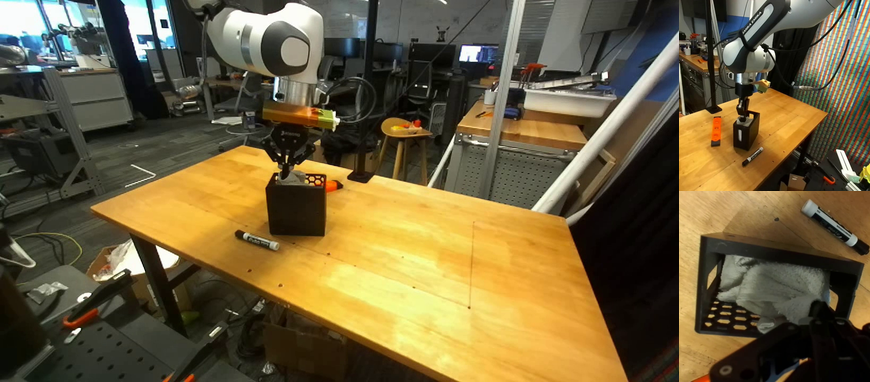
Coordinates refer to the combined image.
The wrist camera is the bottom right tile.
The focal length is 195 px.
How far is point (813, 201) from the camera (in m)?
0.27
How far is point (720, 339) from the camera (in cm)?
30.7
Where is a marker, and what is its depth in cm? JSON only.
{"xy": [835, 227], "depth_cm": 27.1}
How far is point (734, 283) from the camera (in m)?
0.23
